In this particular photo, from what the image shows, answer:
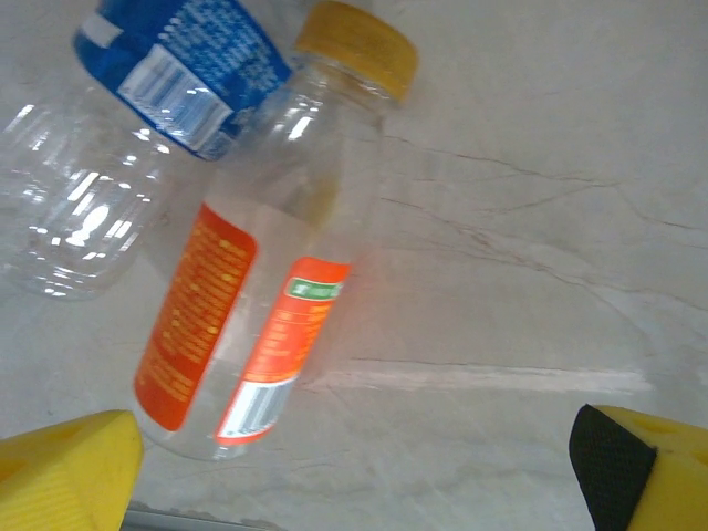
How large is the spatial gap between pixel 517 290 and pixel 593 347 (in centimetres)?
3.5

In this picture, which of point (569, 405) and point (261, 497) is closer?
point (569, 405)

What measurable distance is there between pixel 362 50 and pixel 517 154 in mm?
68

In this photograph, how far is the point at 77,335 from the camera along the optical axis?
237 millimetres

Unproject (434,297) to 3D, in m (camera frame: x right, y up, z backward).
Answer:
(0.035, -0.012, -0.176)

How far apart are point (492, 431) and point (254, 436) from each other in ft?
0.313

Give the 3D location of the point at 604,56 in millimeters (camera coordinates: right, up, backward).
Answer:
(86, 70, -144)

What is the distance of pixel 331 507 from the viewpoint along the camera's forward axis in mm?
206

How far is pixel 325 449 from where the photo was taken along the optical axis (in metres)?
0.201

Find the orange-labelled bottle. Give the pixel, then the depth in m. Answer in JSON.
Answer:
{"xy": [260, 277], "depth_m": 0.136}

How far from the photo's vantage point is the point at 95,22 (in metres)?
0.132

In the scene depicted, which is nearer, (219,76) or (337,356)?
(219,76)

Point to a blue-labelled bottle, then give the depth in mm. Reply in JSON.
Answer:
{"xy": [166, 66], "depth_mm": 129}

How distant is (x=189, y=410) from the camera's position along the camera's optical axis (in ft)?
0.480

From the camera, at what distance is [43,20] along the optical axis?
0.694ft

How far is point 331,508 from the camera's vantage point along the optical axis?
206mm

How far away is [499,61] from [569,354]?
0.364ft

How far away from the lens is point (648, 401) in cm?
15.8

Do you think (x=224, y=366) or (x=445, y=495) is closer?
(x=224, y=366)
